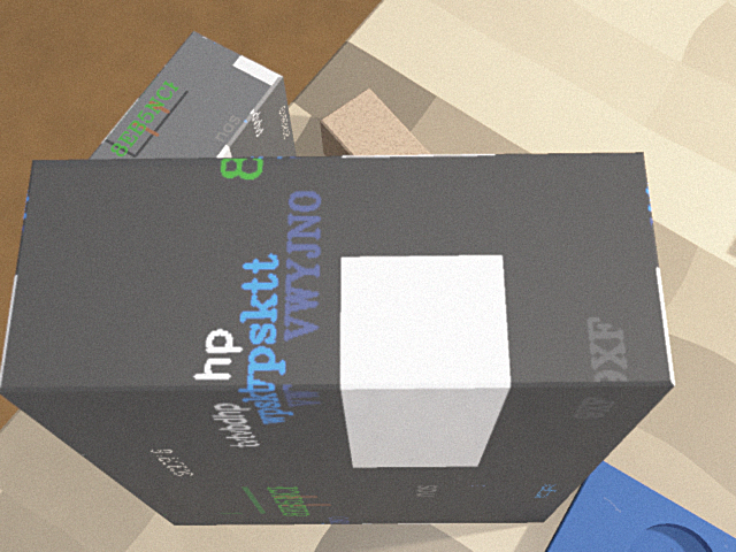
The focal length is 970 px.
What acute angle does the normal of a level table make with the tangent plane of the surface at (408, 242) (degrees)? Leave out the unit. 90
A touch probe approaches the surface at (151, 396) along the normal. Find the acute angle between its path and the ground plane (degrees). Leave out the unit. 1
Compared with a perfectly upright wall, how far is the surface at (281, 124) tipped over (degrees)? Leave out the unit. 0
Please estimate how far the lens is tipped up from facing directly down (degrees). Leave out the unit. 23
